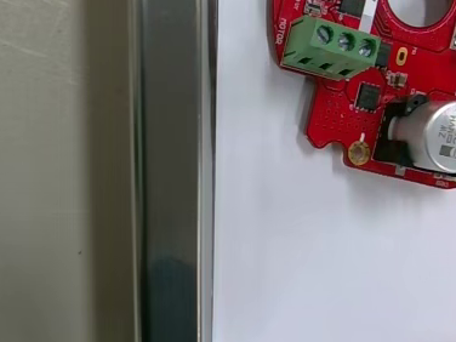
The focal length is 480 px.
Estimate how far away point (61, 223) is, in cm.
10.4
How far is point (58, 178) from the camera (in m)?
0.102
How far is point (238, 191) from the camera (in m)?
0.115
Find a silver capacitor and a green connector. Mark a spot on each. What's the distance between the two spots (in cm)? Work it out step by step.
Silver capacitor: at (440, 136), depth ≈ 10.4 cm
Green connector: at (311, 45), depth ≈ 10.1 cm
Offset across the image ≈ 3.5 cm
Depth offset = 10.4 - 10.1 = 0.3 cm
Distance = √(offset across the image² + depth offset²) = √(3.5² + 0.3²) = 3.5 cm
